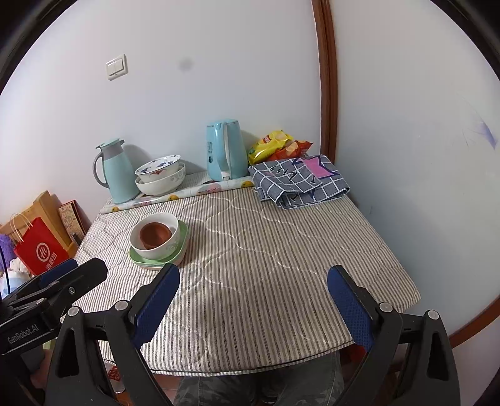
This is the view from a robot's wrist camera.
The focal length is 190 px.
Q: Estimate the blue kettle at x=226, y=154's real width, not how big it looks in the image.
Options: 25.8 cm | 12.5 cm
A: 12.5 cm
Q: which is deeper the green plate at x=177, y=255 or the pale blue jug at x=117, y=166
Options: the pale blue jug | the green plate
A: the pale blue jug
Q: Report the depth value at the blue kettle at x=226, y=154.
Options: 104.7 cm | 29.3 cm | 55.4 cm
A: 55.4 cm
